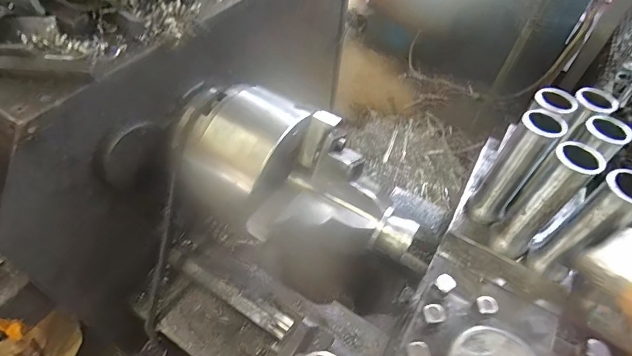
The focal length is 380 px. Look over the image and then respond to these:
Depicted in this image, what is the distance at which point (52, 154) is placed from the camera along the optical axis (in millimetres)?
418

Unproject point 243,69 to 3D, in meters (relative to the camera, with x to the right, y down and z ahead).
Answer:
(-0.129, -0.194, 0.672)

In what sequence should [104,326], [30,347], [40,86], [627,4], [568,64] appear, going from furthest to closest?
[568,64], [627,4], [104,326], [30,347], [40,86]

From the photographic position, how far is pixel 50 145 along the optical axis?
408mm

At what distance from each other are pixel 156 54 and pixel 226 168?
0.553ft

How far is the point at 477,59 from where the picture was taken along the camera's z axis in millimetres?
2232

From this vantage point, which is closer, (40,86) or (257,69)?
(40,86)

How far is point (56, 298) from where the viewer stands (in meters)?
0.526

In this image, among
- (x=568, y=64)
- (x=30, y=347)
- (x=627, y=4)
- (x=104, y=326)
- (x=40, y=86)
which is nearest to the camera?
(x=40, y=86)

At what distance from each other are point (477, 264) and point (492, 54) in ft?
6.447

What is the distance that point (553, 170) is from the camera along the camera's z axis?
18.36 inches

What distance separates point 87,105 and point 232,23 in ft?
0.810

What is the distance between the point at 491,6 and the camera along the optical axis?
6.979 ft

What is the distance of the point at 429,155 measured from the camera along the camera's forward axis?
4.866 feet

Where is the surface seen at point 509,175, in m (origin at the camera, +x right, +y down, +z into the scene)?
(0.277, -0.003, 0.544)

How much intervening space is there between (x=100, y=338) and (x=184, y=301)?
847 mm

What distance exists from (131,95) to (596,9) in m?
2.085

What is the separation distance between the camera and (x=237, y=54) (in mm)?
621

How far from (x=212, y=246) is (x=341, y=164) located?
30.6 centimetres

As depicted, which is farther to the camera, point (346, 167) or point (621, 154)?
point (621, 154)

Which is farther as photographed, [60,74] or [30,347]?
[30,347]

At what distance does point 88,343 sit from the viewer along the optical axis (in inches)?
48.54

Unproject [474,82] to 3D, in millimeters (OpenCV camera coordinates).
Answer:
(941, -568, 2253)
